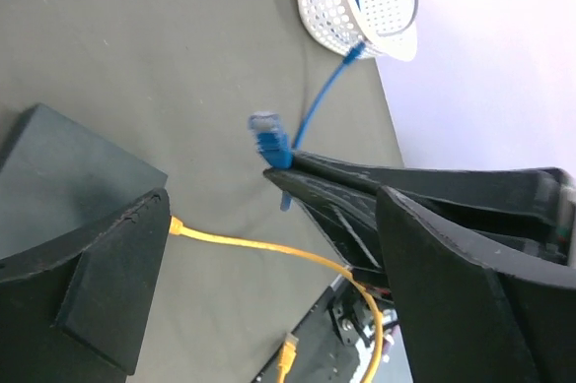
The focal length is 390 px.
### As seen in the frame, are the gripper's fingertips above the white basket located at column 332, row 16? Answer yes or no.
no

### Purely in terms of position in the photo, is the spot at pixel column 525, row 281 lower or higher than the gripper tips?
lower

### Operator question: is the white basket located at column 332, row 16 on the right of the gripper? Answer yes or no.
yes

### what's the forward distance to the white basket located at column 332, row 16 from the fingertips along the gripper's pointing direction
34.9 centimeters

